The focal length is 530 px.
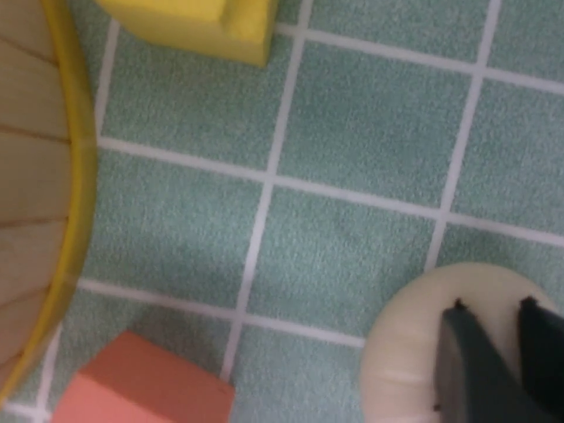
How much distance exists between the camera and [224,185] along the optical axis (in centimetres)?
14.4

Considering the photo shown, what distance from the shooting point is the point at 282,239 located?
0.474 ft

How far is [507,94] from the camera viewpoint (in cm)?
13.8

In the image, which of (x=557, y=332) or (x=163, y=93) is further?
(x=163, y=93)

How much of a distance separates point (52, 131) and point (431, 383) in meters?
0.100

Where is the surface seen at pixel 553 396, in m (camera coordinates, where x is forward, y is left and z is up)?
(0.100, -0.051, -0.035)

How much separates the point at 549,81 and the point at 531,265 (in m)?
0.048

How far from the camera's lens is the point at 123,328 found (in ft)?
0.494

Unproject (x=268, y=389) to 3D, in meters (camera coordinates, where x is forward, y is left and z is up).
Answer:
(0.147, 0.004, -0.049)

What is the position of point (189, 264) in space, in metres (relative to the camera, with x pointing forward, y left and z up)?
(0.145, 0.025, -0.015)

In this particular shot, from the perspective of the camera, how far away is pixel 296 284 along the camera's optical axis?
145 millimetres

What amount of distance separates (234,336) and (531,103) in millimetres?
100

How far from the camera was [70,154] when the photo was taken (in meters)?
0.129

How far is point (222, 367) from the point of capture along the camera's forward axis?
0.146 meters

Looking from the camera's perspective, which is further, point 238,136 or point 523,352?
point 238,136

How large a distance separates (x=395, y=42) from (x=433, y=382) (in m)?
0.085

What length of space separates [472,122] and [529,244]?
0.116 ft

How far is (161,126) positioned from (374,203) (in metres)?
0.061

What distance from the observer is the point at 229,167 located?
0.472ft

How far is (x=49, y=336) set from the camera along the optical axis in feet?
0.467
